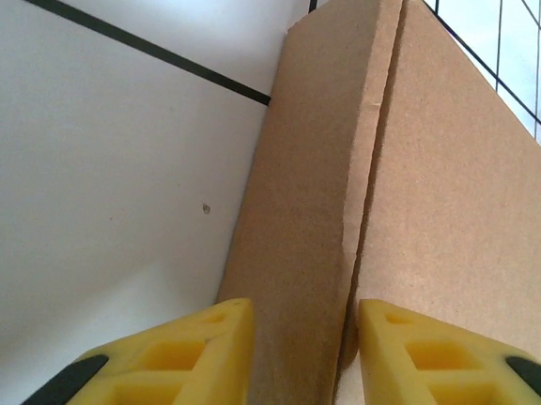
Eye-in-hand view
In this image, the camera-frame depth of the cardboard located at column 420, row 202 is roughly four inches.
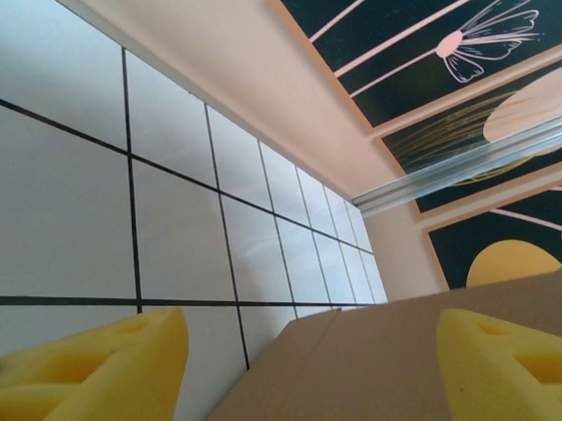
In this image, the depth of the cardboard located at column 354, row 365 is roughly nine inches.
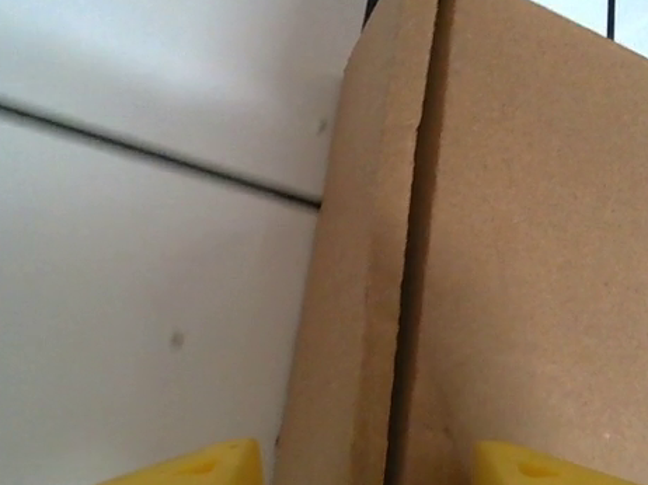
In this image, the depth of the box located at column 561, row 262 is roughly five inches.
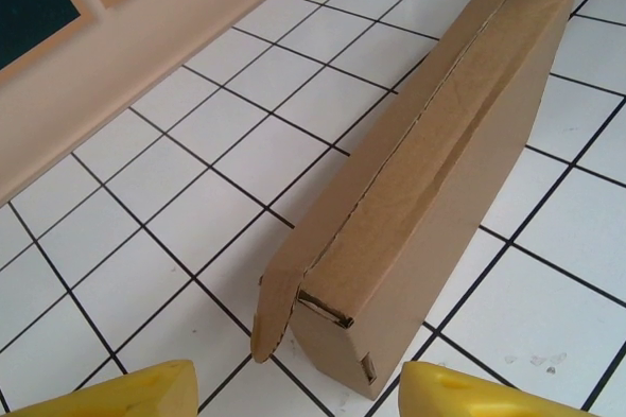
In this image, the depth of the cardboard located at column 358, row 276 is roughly seven inches.
